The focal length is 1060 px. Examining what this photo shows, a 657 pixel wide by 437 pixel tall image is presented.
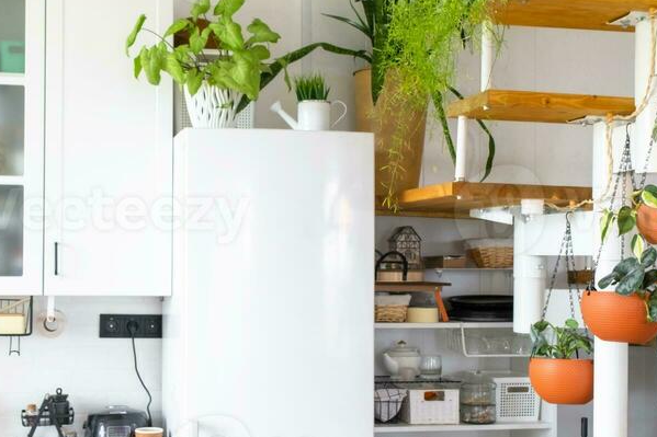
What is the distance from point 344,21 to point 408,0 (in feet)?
1.65

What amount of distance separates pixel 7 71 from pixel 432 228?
64.6 inches

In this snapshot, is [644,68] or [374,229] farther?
[374,229]

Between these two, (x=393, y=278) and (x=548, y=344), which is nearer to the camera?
(x=548, y=344)

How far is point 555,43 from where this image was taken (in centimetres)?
414

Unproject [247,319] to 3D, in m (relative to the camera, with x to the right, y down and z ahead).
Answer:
(-0.24, 0.30, 3.09)

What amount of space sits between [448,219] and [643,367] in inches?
39.3

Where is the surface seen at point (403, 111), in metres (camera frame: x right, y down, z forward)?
(0.25, -0.36, 3.62)

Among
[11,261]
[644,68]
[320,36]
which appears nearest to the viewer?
[644,68]

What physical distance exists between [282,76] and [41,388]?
1.38 meters

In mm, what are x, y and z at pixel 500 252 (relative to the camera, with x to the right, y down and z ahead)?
(603, 121, 3746)

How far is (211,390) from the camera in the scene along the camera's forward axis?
306 centimetres

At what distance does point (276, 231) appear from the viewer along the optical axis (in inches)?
123

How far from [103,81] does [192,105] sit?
0.33 meters

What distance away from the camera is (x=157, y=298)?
3.60 meters

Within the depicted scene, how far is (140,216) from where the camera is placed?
334cm

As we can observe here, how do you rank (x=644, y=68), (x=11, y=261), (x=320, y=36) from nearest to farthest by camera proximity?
(x=644, y=68) → (x=11, y=261) → (x=320, y=36)

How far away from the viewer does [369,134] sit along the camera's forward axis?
3.22m

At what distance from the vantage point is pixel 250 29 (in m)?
3.17

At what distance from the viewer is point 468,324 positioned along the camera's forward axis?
3731mm

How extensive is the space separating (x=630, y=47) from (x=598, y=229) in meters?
1.65

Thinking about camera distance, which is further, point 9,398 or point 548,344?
point 9,398

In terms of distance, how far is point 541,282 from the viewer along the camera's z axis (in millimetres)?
3192
